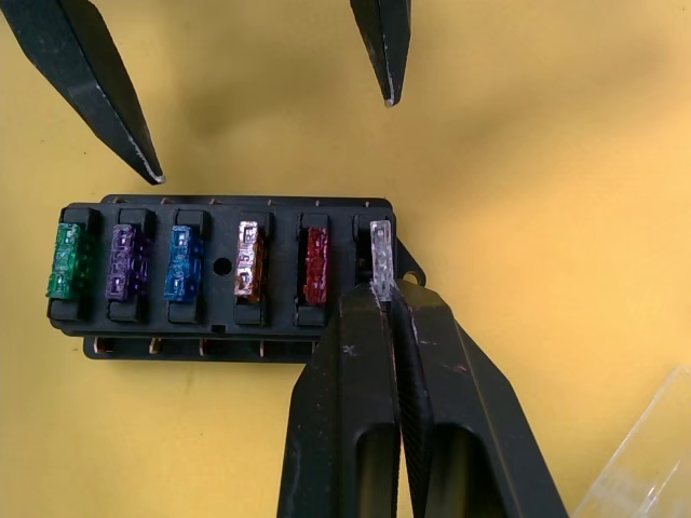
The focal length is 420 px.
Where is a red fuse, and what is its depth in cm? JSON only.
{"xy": [317, 236], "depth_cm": 11.1}
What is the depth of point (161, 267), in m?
0.11
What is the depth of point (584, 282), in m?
0.14
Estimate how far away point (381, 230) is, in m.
0.11
